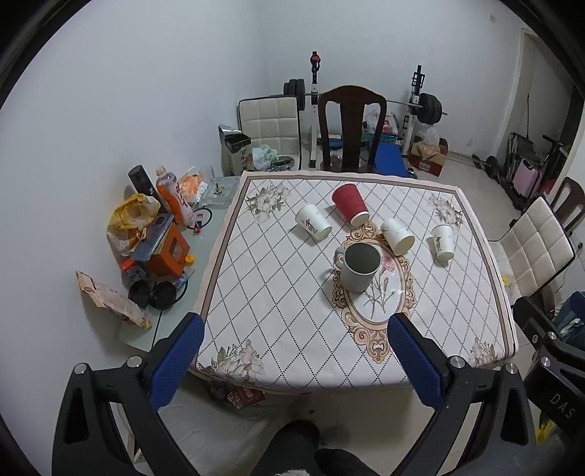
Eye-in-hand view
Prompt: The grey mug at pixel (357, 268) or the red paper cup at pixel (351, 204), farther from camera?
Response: I think the red paper cup.

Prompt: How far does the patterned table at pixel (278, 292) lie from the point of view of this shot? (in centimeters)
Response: Depth: 54.5 centimeters.

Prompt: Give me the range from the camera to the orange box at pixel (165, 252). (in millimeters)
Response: Close to 511 millimeters.

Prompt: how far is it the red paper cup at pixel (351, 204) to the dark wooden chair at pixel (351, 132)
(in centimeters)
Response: Somewhere around 87.1 centimeters.

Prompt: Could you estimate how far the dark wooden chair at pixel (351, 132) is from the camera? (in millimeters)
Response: 1234 millimeters, roughly.

